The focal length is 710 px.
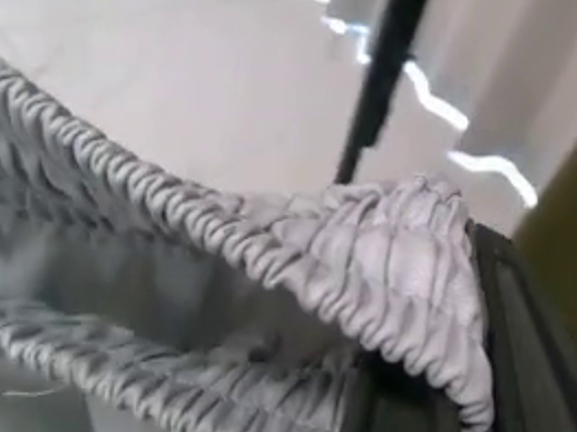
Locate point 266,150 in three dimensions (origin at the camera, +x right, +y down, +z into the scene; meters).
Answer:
(-0.040, -0.138, 1.543)

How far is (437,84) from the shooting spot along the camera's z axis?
5.713 ft

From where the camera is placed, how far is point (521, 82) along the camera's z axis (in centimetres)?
149.2

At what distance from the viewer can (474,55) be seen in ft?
5.27

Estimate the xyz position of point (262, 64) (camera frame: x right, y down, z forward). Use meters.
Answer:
(-0.054, -0.356, 1.735)

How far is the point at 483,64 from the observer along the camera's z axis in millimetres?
1581

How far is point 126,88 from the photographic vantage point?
159.7cm

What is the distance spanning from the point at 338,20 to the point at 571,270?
1548 mm

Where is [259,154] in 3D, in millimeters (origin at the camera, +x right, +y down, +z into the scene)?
(-53, -128, 1528)

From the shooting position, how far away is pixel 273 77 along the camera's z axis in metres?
1.71

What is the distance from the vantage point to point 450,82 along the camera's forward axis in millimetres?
1704

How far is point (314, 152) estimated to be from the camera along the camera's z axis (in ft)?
5.13

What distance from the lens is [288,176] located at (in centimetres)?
149.0
